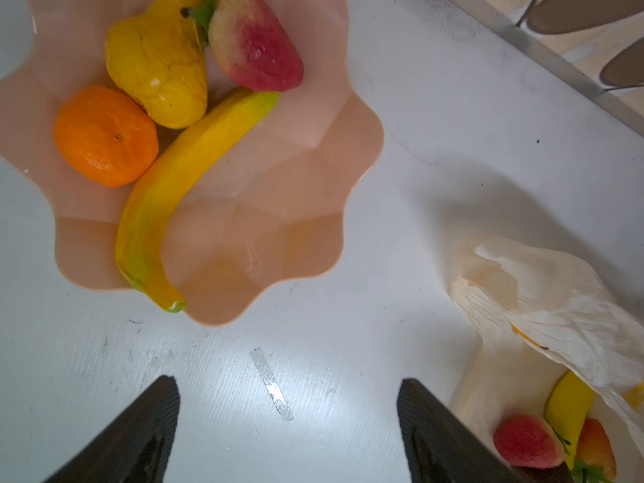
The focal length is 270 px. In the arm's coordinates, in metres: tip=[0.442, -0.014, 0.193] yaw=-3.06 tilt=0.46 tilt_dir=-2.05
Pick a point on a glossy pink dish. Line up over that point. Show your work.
Glossy pink dish: at (256, 225)
Spot straight below the gripper: (250, 294)
Gap right in the image: about 0.011 m
Gap up in the image: about 0.050 m
Image right, in the arm's axes = (cos(yaw), sin(yaw)) = (cos(-3.06), sin(-3.06)) = (-0.997, -0.082)
Image up, in the arm's axes = (-sin(yaw), cos(yaw)) = (0.082, -0.997)
Move = gap right * image right + gap up * image up = 0.011 * (-0.997, -0.082) + 0.050 * (0.082, -0.997) = (-0.007, -0.051) m
New position = tip + move = (0.442, -0.014) + (-0.007, -0.051) = (0.435, -0.065) m
Distance to move = sqrt((-0.007)^2 + (-0.051)^2) = 0.051 m
Lined up already (within 0.02 m)? 0.051 >= 0.02, so no
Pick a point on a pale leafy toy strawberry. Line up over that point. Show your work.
Pale leafy toy strawberry: at (256, 56)
Spot straight below the gripper: (250, 294)
Gap right in the image: about 0.005 m
Gap up in the image: about 0.160 m
Image right, in the arm's axes = (cos(yaw), sin(yaw)) = (cos(-3.06), sin(-3.06)) = (-0.997, -0.082)
Image up, in the arm's axes = (-sin(yaw), cos(yaw)) = (0.082, -0.997)
Move = gap right * image right + gap up * image up = 0.005 * (-0.997, -0.082) + 0.160 * (0.082, -0.997) = (0.008, -0.160) m
New position = tip + move = (0.442, -0.014) + (0.008, -0.160) = (0.450, -0.174) m
Distance to move = sqrt(0.008^2 + (-0.160)^2) = 0.160 m
Lined up already (within 0.02 m)? 0.160 >= 0.02, so no
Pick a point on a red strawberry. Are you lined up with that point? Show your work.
Red strawberry: at (527, 443)
Spot straight below the gripper: (250, 294)
Gap right in the image: about 0.337 m
Gap up in the image: about -0.204 m
Image right, in the arm's axes = (cos(yaw), sin(yaw)) = (cos(-3.06), sin(-3.06)) = (-0.997, -0.082)
Image up, in the arm's axes = (-sin(yaw), cos(yaw)) = (0.082, -0.997)
Move = gap right * image right + gap up * image up = 0.337 * (-0.997, -0.082) + (-0.204) * (0.082, -0.997) = (-0.353, 0.176) m
New position = tip + move = (0.442, -0.014) + (-0.353, 0.176) = (0.089, 0.162) m
Distance to move = sqrt((-0.353)^2 + 0.176^2) = 0.394 m
Lined up (within 0.02 m)? 0.394 >= 0.02, so no
